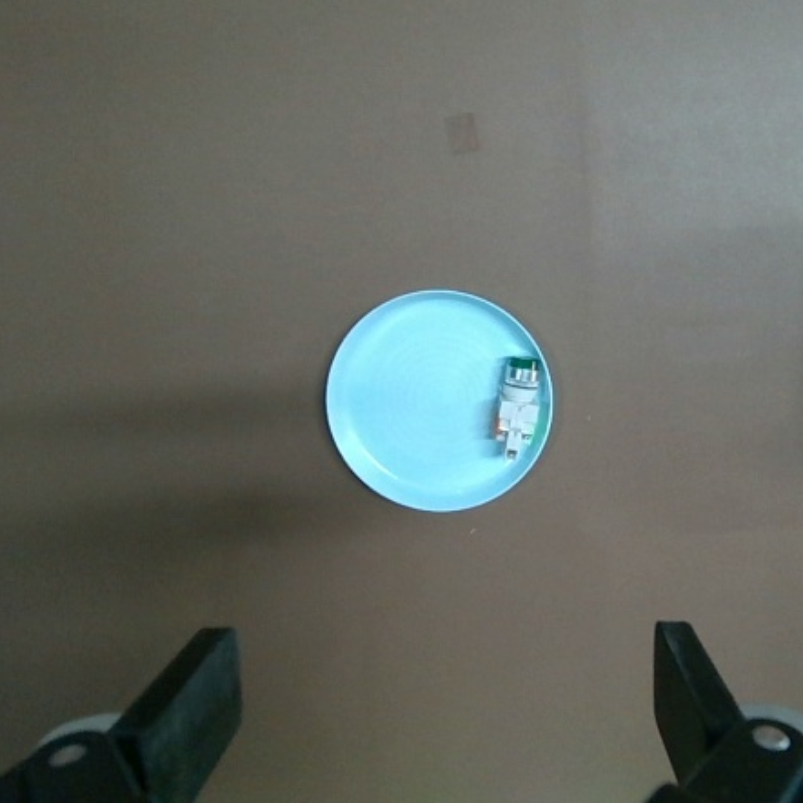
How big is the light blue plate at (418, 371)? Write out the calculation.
Actual span ~ 18.4 cm
Opposite edges: (327, 401), (553, 401)
Span in the image = 553 - 327 = 226 px
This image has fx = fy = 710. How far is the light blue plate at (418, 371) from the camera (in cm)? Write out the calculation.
Depth = focal length * actual span / span in the image = 710 * 18.4 / 226 = 57.8 cm
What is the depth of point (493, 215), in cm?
56.2
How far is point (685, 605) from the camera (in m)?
0.623
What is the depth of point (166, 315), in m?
0.574
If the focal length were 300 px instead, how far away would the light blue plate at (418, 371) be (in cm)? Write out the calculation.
Depth = focal length * actual span / span in the image = 300 * 18.4 / 226 = 24.4 cm
